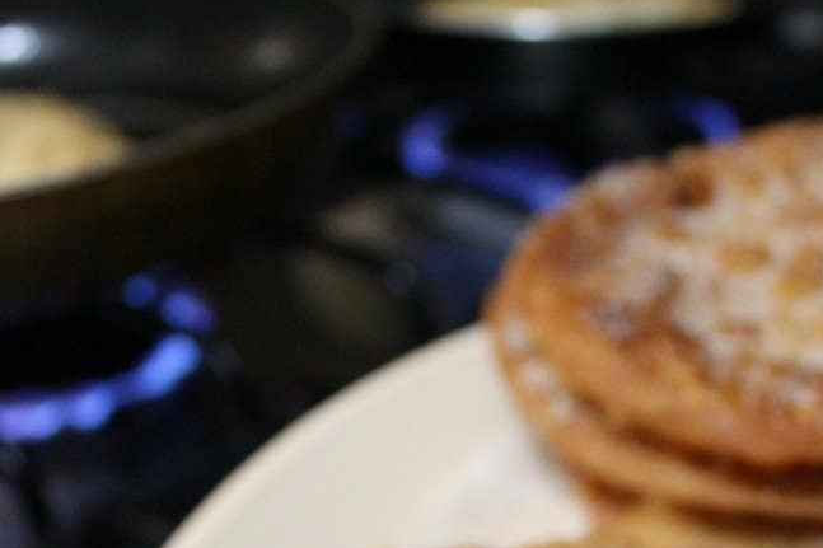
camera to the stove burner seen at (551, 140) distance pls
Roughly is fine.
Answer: 35 inches.
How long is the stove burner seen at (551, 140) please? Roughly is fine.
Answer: 6 inches.
